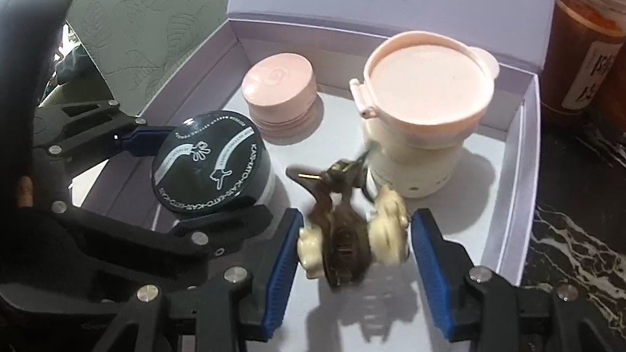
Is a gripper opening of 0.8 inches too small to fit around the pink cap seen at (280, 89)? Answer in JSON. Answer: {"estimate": true}
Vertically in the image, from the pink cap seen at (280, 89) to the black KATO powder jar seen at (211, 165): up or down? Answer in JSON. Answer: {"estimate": "down"}
